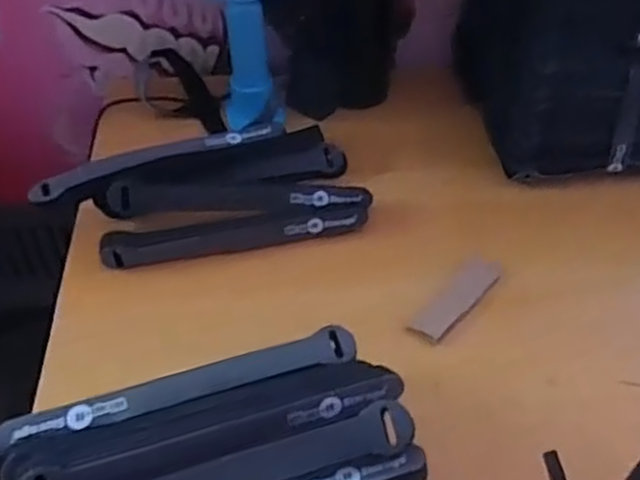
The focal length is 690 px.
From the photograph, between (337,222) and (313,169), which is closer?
(337,222)

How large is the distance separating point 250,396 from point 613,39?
1.370 feet

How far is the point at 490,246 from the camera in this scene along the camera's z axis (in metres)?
0.563

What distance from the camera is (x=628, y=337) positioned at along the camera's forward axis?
1.498 feet

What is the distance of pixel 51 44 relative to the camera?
73.4 cm

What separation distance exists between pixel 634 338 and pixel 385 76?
393mm

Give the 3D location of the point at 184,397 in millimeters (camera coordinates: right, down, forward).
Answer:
(-76, 90, 415)

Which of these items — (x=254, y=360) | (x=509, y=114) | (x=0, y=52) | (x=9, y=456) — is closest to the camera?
(x=9, y=456)

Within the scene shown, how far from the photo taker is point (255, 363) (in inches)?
16.97

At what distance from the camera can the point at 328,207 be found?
1.878 feet

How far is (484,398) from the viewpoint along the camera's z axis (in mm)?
484

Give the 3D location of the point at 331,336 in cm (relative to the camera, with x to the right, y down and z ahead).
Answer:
(0.8, 6.0, 44.0)

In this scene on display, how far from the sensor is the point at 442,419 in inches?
18.94

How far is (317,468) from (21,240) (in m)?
0.717

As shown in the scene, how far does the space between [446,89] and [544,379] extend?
387 millimetres

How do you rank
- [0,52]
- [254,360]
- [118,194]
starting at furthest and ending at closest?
[0,52]
[118,194]
[254,360]

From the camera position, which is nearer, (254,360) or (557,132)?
(254,360)

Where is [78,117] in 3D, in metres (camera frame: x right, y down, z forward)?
(-0.263, -0.136, 0.790)

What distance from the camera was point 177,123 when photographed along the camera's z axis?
701 mm

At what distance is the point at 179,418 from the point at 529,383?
0.779 ft

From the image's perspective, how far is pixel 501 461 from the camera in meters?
0.447

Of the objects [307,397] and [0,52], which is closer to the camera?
[307,397]

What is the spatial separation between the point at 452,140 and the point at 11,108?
47.4 centimetres
